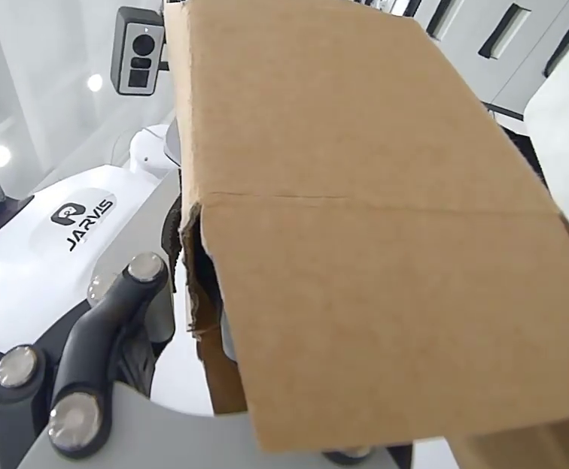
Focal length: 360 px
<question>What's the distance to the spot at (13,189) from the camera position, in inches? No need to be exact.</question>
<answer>145</answer>
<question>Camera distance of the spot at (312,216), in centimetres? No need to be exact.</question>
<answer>7</answer>
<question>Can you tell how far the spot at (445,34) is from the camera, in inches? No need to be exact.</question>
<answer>32</answer>
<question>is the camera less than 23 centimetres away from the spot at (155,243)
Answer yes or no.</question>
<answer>Yes</answer>
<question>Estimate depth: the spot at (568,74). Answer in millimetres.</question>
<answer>535</answer>
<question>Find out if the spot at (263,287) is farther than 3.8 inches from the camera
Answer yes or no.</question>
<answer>No</answer>
